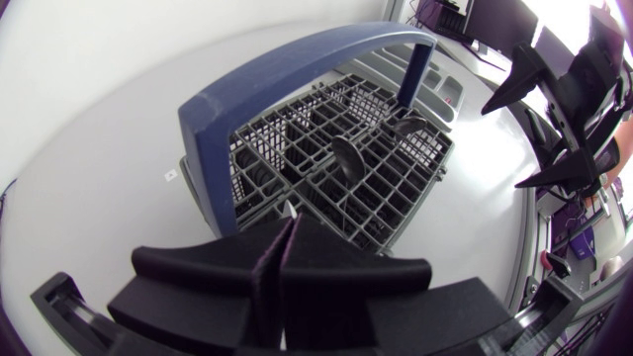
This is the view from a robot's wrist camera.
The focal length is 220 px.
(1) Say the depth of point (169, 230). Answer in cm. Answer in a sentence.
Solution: Relative to the camera, point (169, 230) sits at a depth of 22.7 cm.
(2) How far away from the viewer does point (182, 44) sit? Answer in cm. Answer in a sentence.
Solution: The estimated depth of point (182, 44) from the camera is 49.7 cm.
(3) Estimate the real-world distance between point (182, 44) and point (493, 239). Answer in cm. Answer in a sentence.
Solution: Taking depth into account, point (182, 44) and point (493, 239) are 83.2 cm apart.
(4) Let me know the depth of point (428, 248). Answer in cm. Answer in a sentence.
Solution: Point (428, 248) is at a depth of 24.7 cm.
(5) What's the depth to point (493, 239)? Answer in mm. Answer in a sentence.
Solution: Point (493, 239) has a depth from the camera of 255 mm.
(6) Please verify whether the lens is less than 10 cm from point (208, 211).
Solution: Yes.
